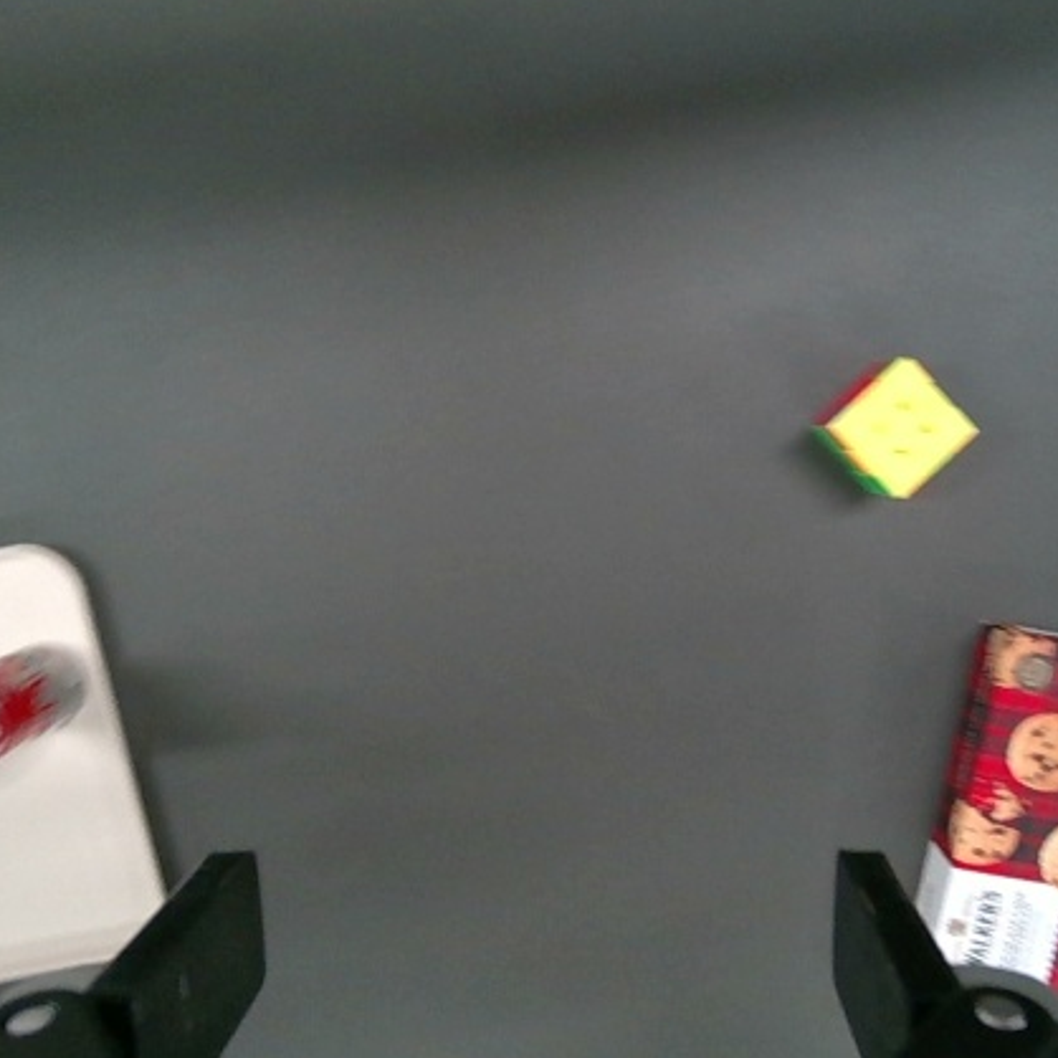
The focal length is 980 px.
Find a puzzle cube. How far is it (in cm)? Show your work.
Pixel: (894, 426)
Edge pixels: (850, 469), (939, 390)
Apparent size = √((939 − 850)² + (469 − 390)²) = 119 px
True size ≈ 6.4 cm
Distance from the camera = focal length × true size / apparent size = 980 × 6.4 / 119 = 52.7 cm
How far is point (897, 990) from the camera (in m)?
0.103
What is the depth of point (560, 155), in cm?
56.6
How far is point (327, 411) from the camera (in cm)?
58.2
